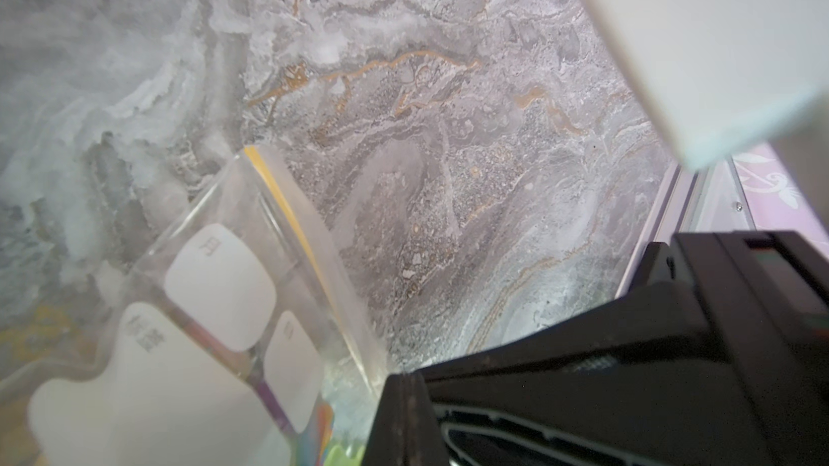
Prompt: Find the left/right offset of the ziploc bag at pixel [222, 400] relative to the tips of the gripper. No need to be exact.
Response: Left: 0.04 m.

